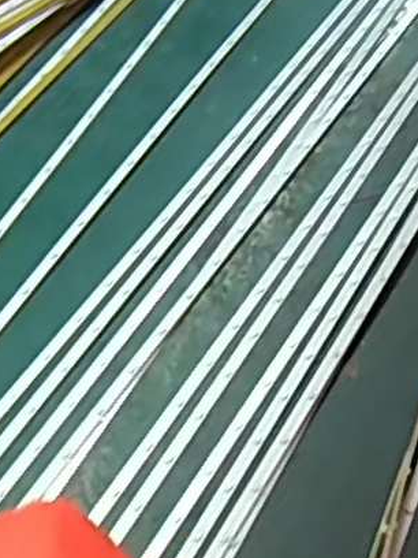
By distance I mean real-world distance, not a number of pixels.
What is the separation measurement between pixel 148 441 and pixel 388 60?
29.3 cm

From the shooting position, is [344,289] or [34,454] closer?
[34,454]

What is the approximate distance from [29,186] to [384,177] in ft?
0.65

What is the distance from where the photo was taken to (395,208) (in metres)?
0.48

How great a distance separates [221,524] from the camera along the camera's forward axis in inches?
14.55

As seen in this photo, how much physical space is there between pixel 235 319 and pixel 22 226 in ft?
0.41

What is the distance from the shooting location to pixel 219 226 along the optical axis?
469 mm

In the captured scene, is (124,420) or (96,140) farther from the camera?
(96,140)

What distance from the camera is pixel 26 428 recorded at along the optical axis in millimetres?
395

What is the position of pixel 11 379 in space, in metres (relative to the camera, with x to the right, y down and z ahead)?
(-0.092, 0.047, 0.411)

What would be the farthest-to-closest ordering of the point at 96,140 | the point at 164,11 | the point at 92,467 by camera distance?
the point at 164,11 → the point at 96,140 → the point at 92,467

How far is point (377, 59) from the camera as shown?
0.54 m

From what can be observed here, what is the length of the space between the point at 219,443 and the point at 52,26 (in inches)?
12.08

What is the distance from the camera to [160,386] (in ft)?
1.35

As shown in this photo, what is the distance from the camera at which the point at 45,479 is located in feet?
1.23

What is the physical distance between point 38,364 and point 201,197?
12.8cm

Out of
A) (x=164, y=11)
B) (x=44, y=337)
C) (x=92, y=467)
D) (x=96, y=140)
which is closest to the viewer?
(x=92, y=467)

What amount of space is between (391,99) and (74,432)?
0.29 m

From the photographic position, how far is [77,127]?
51.3 centimetres

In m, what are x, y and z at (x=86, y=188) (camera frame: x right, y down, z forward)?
(-0.068, -0.050, 0.481)

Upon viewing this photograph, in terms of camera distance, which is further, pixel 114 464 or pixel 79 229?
pixel 79 229

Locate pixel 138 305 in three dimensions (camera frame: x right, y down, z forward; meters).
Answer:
(-0.035, 0.013, 0.438)

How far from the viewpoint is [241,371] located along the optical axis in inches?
16.47
